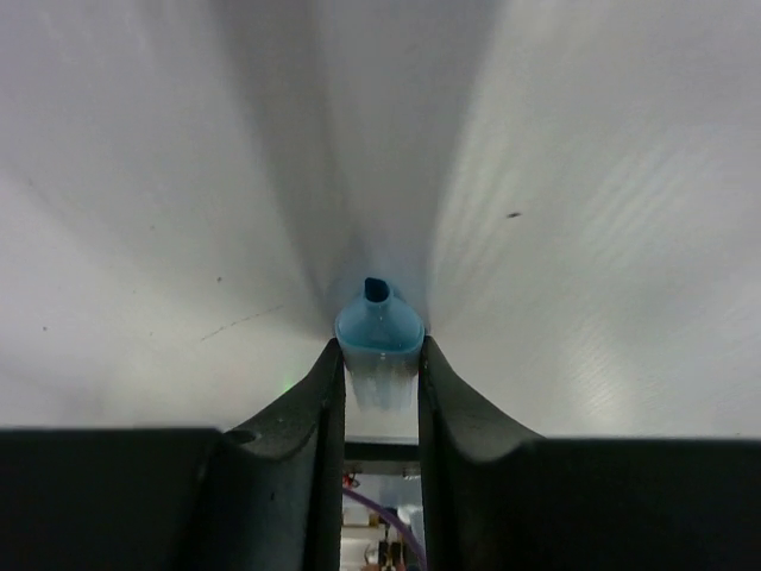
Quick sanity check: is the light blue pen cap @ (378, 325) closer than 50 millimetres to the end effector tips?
yes
